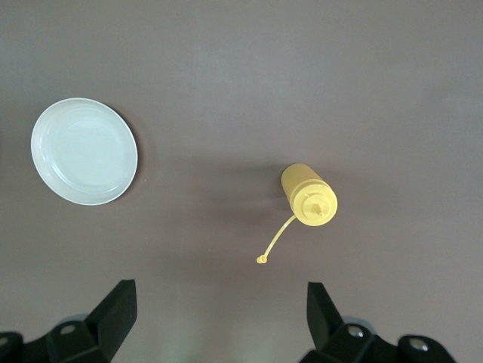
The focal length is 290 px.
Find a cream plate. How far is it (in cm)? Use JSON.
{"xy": [84, 151], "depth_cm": 55.4}
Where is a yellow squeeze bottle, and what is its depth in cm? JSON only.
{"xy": [312, 200], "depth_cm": 40.1}
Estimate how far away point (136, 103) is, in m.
0.54
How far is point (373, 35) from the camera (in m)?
0.50
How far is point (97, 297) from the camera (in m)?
0.63
